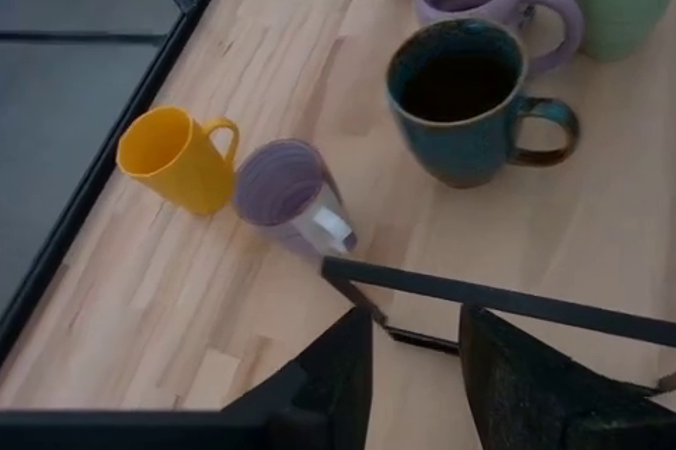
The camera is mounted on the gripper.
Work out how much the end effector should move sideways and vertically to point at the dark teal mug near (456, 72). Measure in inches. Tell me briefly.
It needs 1.9 in to the right and 2.6 in up.
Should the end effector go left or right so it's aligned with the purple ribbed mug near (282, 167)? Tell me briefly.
Left!
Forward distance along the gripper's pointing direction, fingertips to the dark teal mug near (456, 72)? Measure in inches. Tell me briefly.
Around 11.3 in to go.
